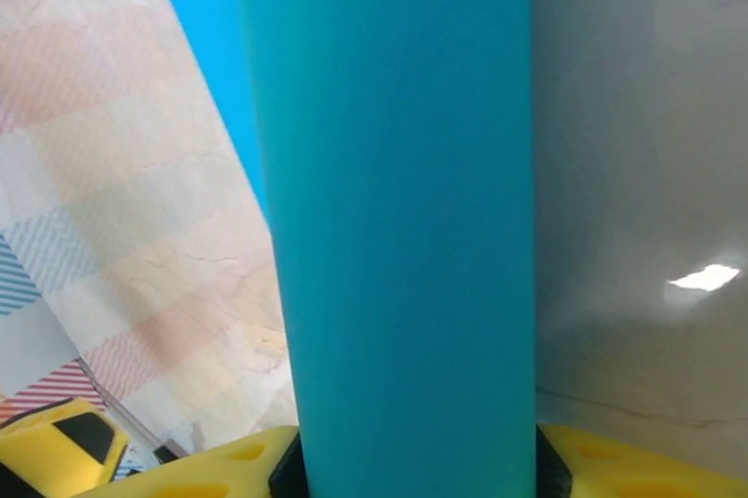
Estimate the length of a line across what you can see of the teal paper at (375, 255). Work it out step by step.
Real size ≈ 3.1 cm
Edge pixels: (277, 257), (531, 253)
Size in pixels = √((531 - 277)² + (257 - 253)²) = 254 px
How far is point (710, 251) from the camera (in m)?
0.063
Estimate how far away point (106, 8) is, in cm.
13.1
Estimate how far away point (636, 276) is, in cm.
7.1
